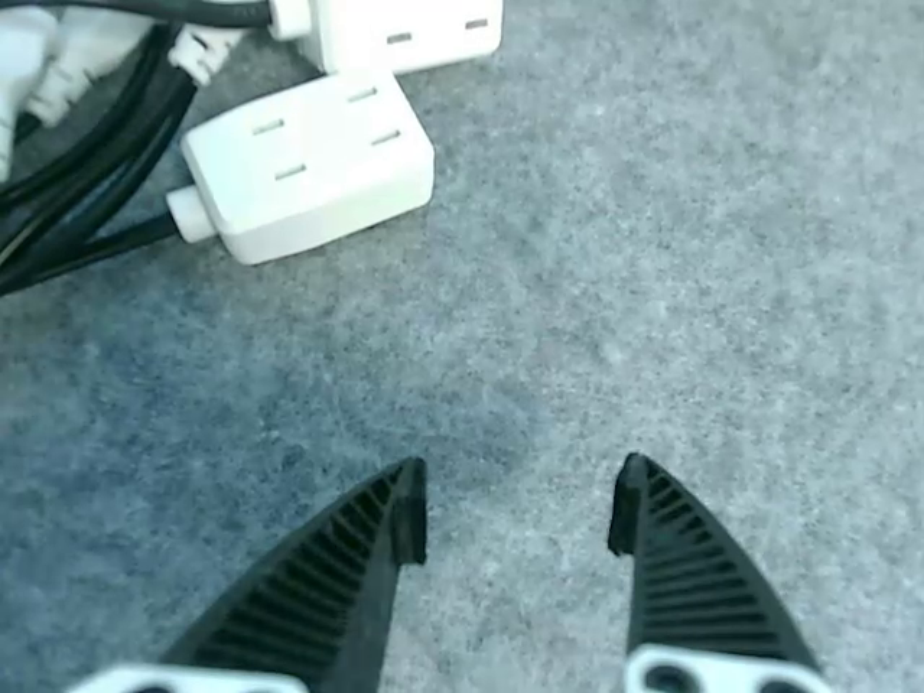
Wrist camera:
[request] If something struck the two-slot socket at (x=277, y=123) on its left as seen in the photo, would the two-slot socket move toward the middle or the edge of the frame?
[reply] The middle
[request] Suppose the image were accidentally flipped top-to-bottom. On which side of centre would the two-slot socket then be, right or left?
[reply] Left
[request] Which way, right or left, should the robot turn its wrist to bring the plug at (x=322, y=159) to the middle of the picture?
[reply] Left
